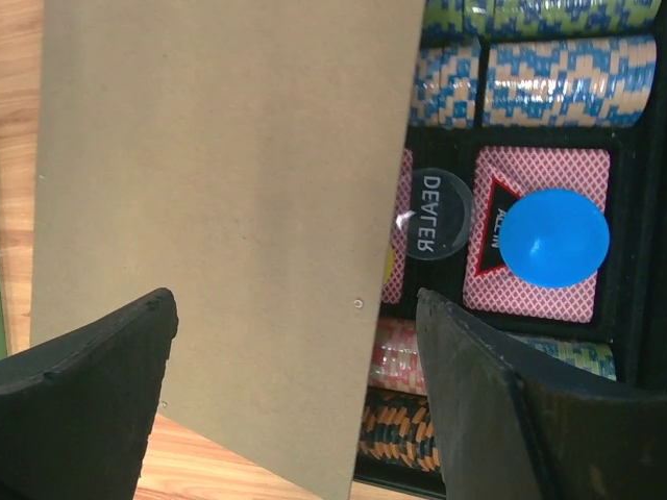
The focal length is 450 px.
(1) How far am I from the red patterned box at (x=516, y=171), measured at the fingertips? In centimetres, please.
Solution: roughly 15.8cm
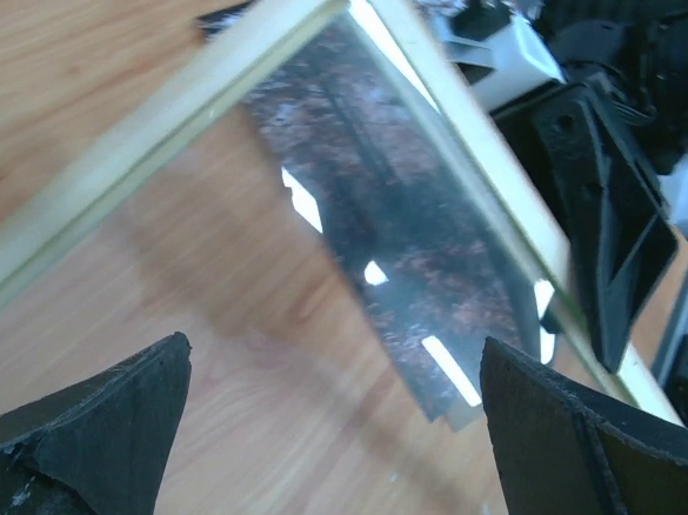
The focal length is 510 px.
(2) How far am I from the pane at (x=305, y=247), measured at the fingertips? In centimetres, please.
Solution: roughly 28.0cm
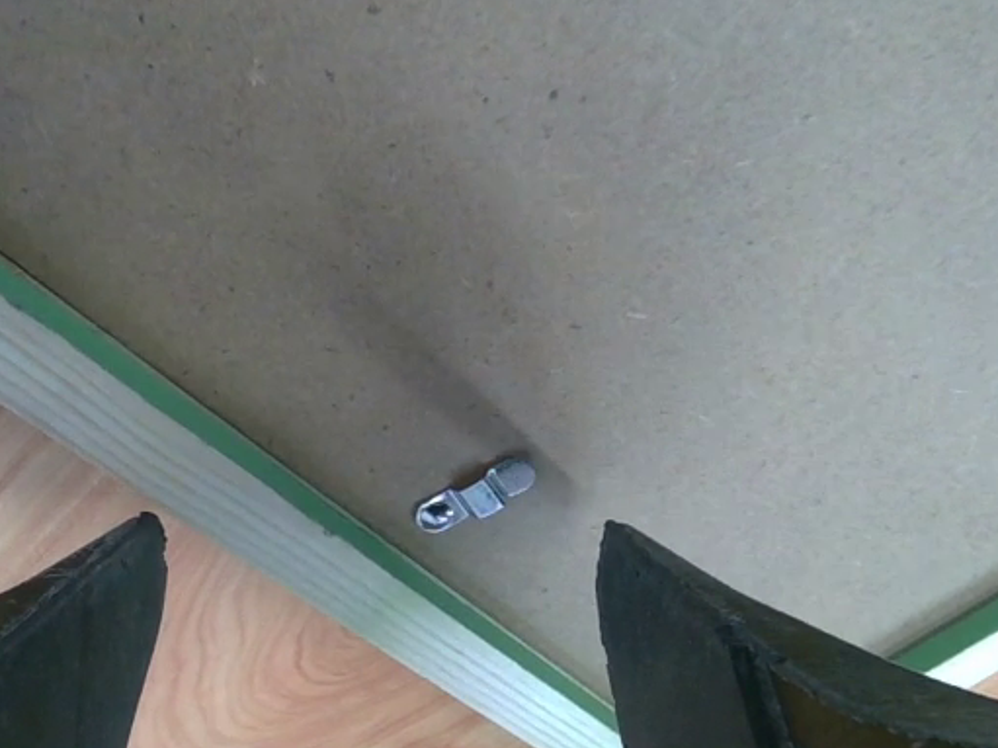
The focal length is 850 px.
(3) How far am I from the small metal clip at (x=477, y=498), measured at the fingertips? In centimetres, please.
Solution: roughly 2.3cm
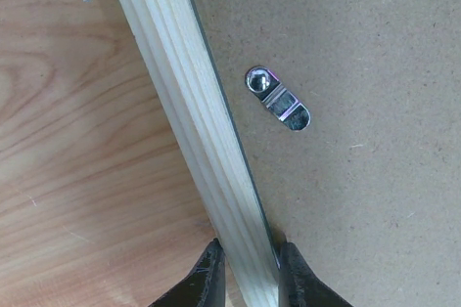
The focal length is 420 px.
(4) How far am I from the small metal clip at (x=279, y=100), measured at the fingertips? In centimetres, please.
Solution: roughly 5.3cm
